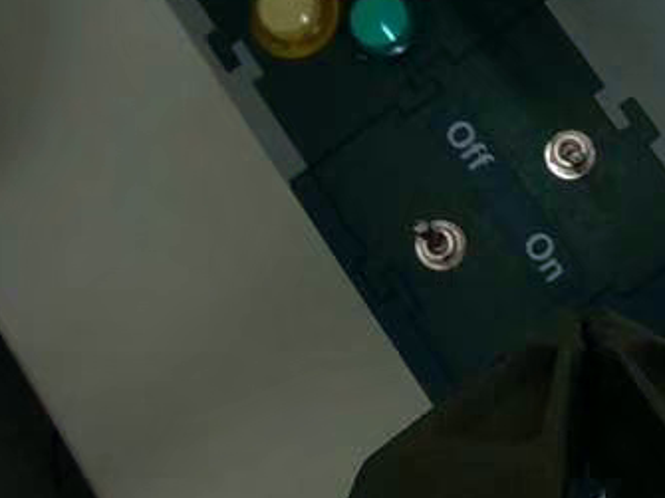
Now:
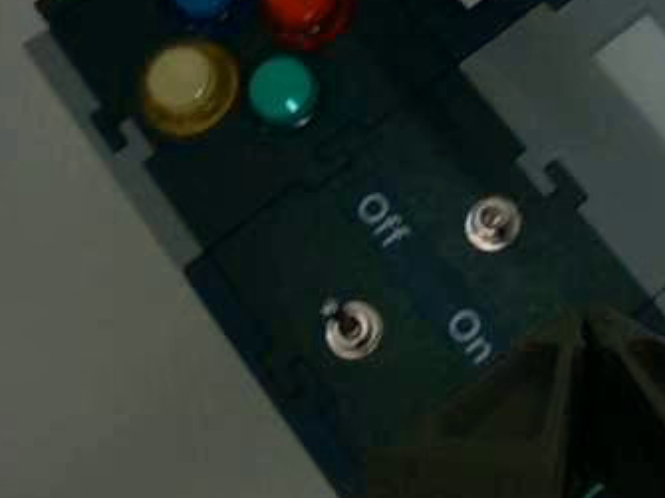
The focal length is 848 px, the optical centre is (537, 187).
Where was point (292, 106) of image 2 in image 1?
[390, 35]
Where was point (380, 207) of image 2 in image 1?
[466, 134]
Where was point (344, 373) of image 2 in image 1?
[431, 283]
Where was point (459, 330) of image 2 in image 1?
[535, 250]
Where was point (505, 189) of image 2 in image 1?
[583, 123]
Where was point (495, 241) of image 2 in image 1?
[571, 171]
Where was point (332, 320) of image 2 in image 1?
[421, 237]
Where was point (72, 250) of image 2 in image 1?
[184, 149]
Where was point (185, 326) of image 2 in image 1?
[284, 223]
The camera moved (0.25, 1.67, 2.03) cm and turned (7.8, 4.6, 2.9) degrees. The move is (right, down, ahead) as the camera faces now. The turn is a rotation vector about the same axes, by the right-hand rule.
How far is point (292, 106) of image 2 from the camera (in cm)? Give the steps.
In image 1: (390, 35)
Lens distortion: small
With the camera's turn undone = (390, 35) rotated by (-7.8, -4.6, -2.9) degrees = (317, 160)
Shift in y = 160 - 106 = 54 px
Pixels from centre = 160 - 187 = -27 px
Depth = (focal length * move down - pixels from centre * move ahead) / shift = (848 * 1.67 - (-27) * 2.03) / 54 = (1416.16 - (-54.81)) / 54 = 1470.97 / 54 = 27.2 cm
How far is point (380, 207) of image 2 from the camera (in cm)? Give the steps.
In image 1: (466, 134)
Lens distortion: small
With the camera's turn undone = (466, 134) rotated by (-7.8, -4.6, -2.9) degrees = (397, 255)
Shift in y = 255 - 207 = 48 px
Pixels from centre = 255 - 187 = 68 px
Depth = (focal length * move down - pixels from centre * move ahead) / shift = (848 * 1.67 - 68 * 2.03) / 48 = (1416.16 - 138.04) / 48 = 1278.12 / 48 = 26.6 cm
